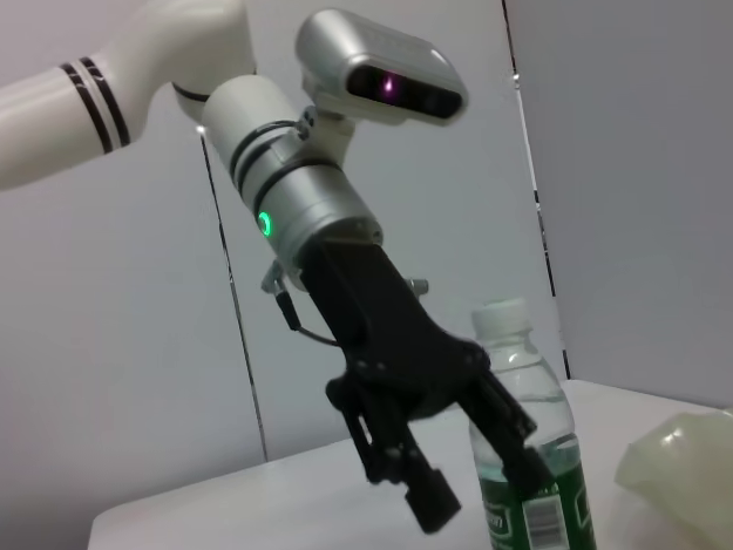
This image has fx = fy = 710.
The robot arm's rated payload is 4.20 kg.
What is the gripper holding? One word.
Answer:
Nothing
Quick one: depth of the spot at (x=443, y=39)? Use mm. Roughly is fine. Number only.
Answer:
885
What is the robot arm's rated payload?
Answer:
4.20 kg
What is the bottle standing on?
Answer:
The bottle is standing on a white surface.
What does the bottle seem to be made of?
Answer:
The bottle seems to be made of clear plastic.
